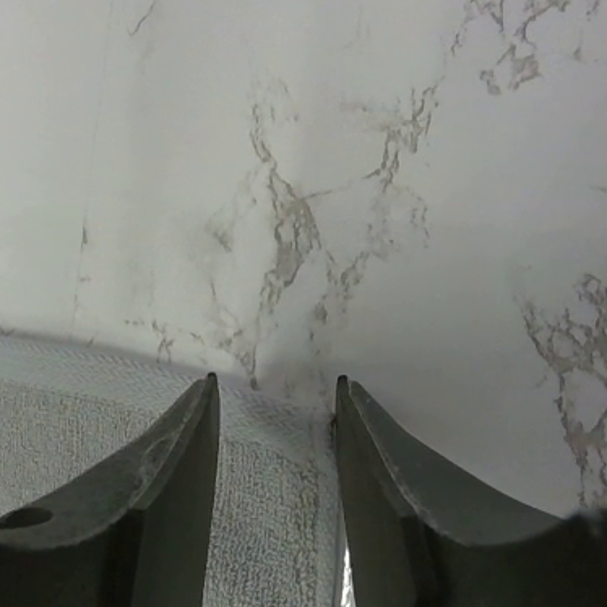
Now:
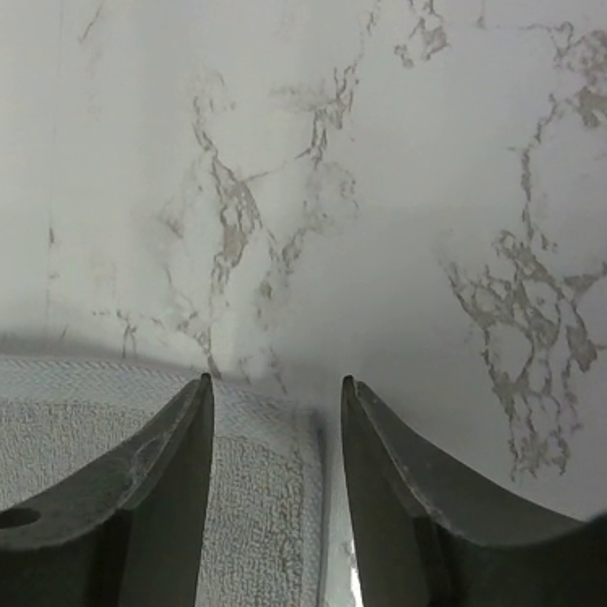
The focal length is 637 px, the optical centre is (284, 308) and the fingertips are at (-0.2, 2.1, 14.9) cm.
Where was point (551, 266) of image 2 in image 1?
out of view
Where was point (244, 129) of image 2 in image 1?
[307, 142]
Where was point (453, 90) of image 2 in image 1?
[542, 122]
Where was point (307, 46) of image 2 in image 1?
[383, 62]
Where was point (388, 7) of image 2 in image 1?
[476, 29]
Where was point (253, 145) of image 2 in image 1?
[317, 160]
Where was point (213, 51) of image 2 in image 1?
[278, 58]
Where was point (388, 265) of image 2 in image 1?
[458, 299]
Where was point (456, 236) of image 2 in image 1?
[535, 275]
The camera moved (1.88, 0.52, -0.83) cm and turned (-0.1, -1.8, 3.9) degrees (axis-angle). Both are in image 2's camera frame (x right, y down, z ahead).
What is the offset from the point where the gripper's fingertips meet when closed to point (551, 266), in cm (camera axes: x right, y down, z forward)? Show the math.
In image 1: out of view, so can't triangulate
Estimated depth ≈ 13.2 cm
Right of the camera = (x − centre x) × depth / focal length = (551 − 284) × 13.2 / 637 = 5.5 cm
Down from the camera = (y − centre y) × depth / focal length = (266 − 308) × 13.2 / 637 = -0.9 cm
From the fingertips = (right, down, depth) − fingertips = (5.5, -0.9, 13.2) − (-0.2, 2.1, 14.9) = (5.7, -3.0, -1.7) cm
Between the fingers? no
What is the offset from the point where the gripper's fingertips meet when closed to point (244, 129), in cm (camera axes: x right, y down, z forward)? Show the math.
In image 1: (307, 142)
Lens distortion: small
With the camera's turn undone = (307, 142) rotated by (0.1, 1.8, -3.9) degrees = (316, 139)
Disparity in x = 316 − 244 = 72 px
Pixels from centre = 316 − 284 = 32 px
Depth = (focal length × move right − pixels from centre × move ahead) / disparity = (637 × 1.88 − 32 × (-0.83)) / 72 = (1197.56 − (-26.56)) / 72 = 1224.12 / 72 = 17.0 cm
Right of the camera = (x − centre x) × depth / focal length = (244 − 284) × 17.0 / 637 = -1.1 cm
Down from the camera = (y − centre y) × depth / focal length = (129 − 308) × 17.0 / 637 = -4.8 cm
From the fingertips = (right, down, depth) − fingertips = (-1.1, -4.8, 17.0) − (-0.2, 2.1, 14.9) = (-0.9, -6.9, 2.1) cm
Between the fingers? no
